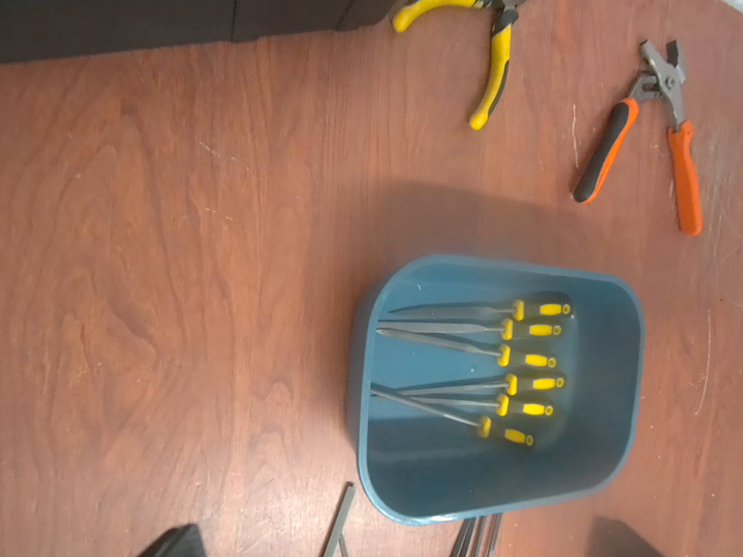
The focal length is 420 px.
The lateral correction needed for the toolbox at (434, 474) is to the right.
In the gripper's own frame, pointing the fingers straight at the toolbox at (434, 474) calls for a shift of 1.1 in right and 6.5 in down.
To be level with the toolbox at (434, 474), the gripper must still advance 6.5 in.
